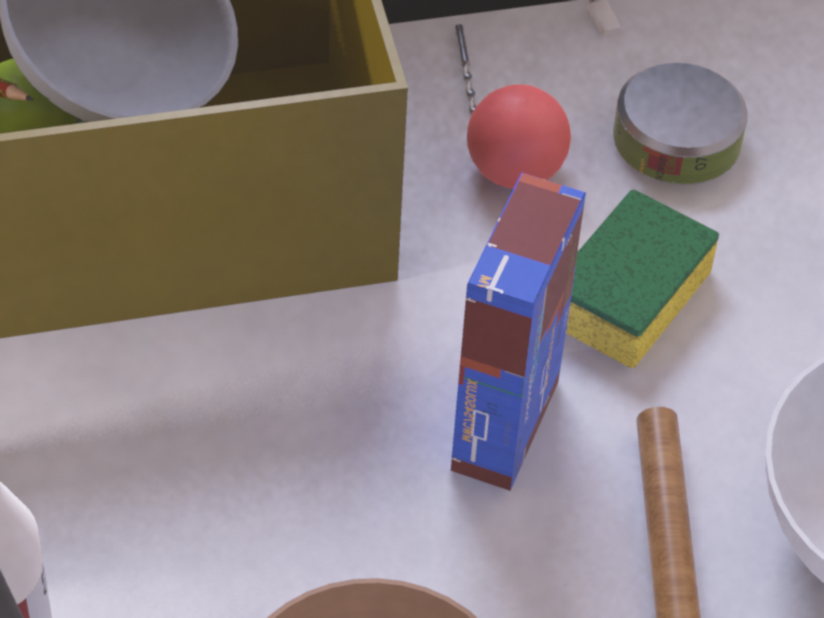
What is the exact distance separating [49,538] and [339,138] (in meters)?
0.282

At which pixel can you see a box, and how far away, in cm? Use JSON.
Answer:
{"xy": [515, 329], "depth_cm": 120.3}

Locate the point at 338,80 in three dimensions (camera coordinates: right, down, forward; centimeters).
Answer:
(-4.9, -15.2, 149.8)

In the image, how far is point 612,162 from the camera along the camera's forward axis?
1483 millimetres

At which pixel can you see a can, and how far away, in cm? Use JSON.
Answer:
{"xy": [679, 123], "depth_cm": 146.0}

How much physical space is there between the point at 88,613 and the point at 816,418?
43.0 centimetres

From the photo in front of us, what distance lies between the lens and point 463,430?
128.7 centimetres

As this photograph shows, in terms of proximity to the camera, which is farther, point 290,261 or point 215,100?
point 215,100

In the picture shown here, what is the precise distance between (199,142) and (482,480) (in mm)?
255

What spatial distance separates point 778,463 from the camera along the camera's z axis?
1.283 metres

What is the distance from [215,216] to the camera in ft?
4.361

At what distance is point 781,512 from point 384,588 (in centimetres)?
22.0

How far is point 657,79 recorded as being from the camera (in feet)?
4.871

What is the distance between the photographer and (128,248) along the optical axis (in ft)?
4.376

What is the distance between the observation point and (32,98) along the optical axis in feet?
4.200

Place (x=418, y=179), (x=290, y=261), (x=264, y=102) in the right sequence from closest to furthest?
(x=264, y=102) → (x=290, y=261) → (x=418, y=179)

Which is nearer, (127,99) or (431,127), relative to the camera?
(127,99)

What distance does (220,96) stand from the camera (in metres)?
1.504

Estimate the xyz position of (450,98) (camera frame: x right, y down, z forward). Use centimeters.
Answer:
(2.6, -14.1, 151.5)
